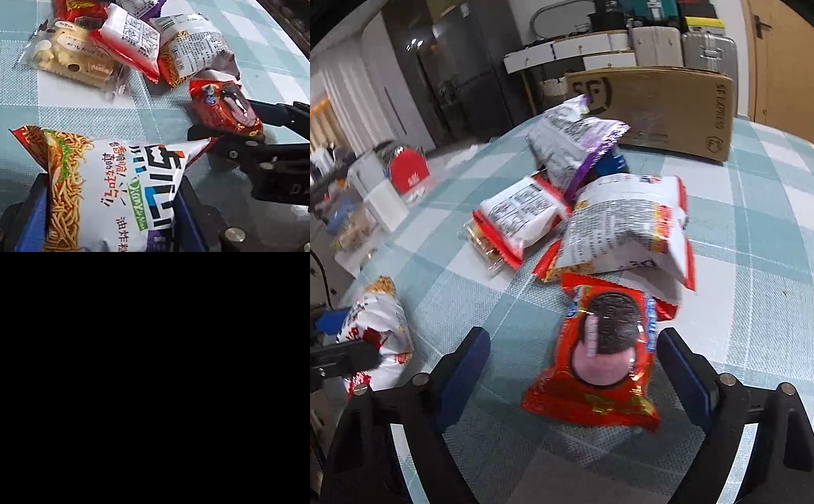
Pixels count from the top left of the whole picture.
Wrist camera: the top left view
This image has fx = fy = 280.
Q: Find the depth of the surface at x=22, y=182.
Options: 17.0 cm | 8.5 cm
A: 17.0 cm
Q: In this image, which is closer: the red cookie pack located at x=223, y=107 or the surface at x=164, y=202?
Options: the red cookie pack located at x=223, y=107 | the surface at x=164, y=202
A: the surface at x=164, y=202
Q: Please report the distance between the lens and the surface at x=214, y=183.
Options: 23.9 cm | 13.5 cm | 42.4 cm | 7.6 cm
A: 23.9 cm
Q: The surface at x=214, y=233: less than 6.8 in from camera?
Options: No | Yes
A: Yes
